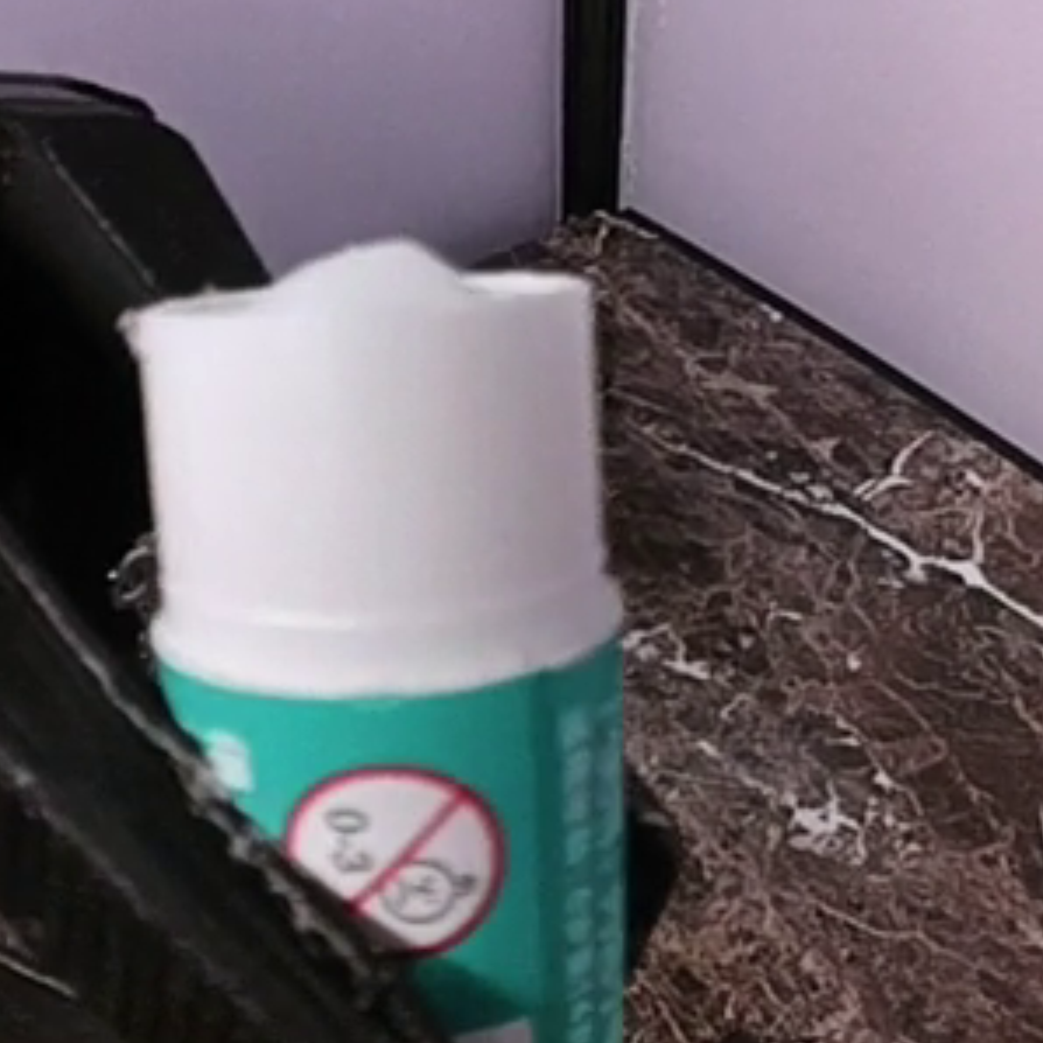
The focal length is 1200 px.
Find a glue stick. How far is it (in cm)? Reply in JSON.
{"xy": [386, 631], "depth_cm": 5.0}
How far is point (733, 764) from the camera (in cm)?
46.4
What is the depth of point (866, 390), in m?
0.638
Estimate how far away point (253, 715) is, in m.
0.051
